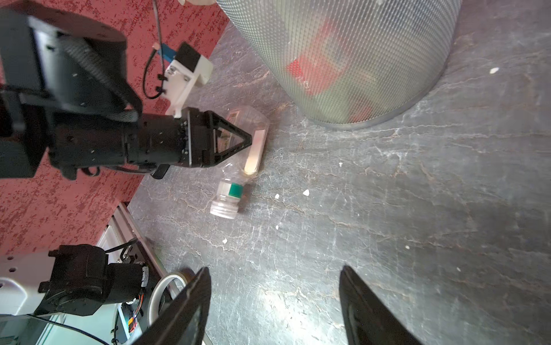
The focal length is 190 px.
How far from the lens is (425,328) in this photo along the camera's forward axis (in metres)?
0.169

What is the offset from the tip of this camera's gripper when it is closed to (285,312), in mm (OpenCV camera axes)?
(17, 114, 140)

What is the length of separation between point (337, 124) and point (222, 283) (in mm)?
277

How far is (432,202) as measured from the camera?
197 mm

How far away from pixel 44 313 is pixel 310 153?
42.2 cm

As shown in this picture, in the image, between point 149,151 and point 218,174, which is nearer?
point 149,151

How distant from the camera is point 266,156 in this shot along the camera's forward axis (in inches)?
13.47

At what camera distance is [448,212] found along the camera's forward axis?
0.616ft

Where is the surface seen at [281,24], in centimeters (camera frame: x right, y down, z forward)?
(0.7, -10.3, 14.8)

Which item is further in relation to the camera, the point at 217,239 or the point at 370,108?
the point at 217,239

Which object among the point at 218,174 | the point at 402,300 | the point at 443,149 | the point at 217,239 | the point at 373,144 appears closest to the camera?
the point at 402,300

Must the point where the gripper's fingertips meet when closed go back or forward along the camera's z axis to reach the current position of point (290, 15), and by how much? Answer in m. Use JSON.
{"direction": "forward", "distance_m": 0.046}

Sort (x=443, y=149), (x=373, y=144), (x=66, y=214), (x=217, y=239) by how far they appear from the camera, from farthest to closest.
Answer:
(x=66, y=214), (x=217, y=239), (x=373, y=144), (x=443, y=149)

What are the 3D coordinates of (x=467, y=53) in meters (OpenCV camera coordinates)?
(0.231, -0.127, 0.229)

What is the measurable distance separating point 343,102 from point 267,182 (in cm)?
16.6

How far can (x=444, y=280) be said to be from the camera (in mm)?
173

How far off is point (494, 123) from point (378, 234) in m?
0.153

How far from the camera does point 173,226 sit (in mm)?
414

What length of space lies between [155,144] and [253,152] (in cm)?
16.1

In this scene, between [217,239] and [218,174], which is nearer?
[217,239]

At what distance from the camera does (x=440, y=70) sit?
221mm

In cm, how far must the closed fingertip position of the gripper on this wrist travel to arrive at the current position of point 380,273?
16.3

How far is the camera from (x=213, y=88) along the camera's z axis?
1.777 ft

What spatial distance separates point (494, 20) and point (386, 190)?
8.87 inches

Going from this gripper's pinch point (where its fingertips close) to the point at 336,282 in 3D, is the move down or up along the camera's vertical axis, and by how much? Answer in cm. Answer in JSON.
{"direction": "down", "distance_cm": 7.0}

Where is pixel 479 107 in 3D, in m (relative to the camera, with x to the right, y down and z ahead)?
(0.219, -0.060, 0.204)

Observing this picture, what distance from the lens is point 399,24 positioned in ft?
0.482
